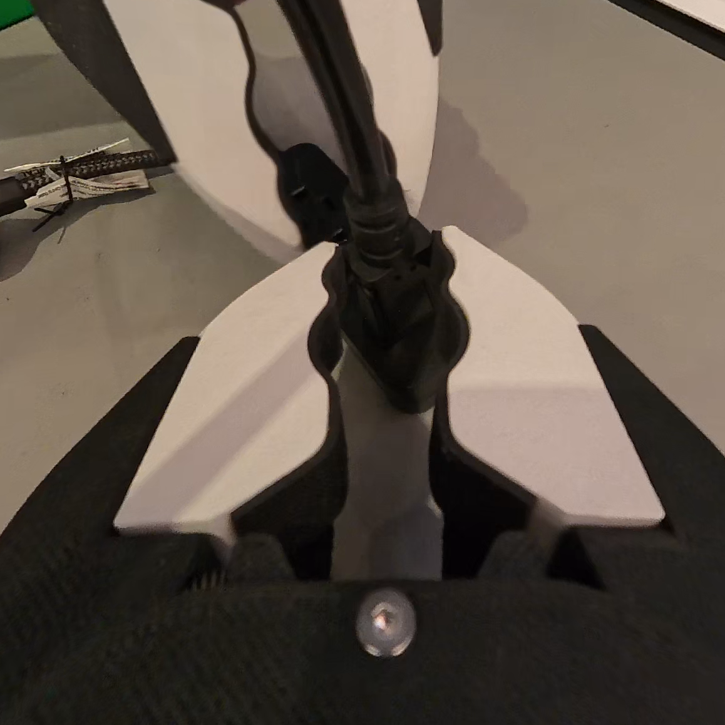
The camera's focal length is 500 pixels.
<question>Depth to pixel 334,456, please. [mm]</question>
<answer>78 mm.</answer>
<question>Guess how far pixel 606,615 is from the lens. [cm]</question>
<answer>5.5 cm.</answer>
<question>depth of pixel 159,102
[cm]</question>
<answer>11.7 cm.</answer>
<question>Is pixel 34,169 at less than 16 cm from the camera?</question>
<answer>No.</answer>
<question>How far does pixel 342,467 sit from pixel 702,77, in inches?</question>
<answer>9.5 in.</answer>
